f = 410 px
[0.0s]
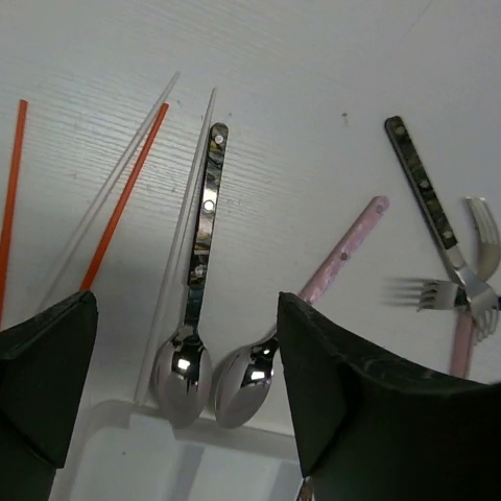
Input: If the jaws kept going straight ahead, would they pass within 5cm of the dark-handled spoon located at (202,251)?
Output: No.
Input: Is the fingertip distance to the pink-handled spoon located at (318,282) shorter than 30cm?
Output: Yes.
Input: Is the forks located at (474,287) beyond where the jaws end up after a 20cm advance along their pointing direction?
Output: No.
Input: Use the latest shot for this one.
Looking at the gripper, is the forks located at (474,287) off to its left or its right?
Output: Right.
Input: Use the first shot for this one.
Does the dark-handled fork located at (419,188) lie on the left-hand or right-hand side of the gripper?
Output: Right.
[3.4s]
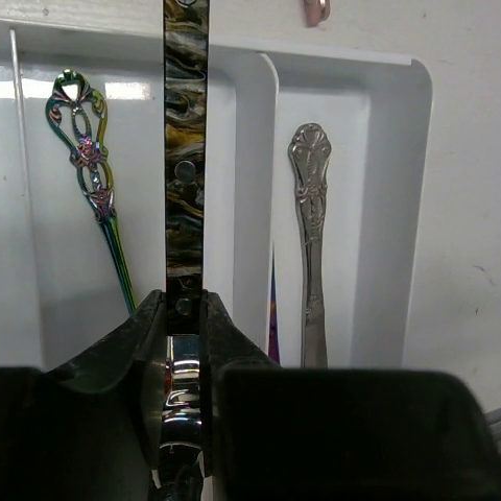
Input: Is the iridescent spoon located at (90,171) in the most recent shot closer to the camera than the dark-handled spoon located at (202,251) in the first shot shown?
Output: Yes.
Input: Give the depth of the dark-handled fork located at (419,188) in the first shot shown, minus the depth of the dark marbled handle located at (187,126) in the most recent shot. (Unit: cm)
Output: 20.2cm.
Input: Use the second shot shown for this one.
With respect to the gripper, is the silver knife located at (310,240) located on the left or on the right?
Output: Right.
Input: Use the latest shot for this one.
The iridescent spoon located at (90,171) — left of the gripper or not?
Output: Yes.
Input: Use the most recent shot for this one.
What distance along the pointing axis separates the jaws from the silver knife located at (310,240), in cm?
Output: Approximately 7.8cm.
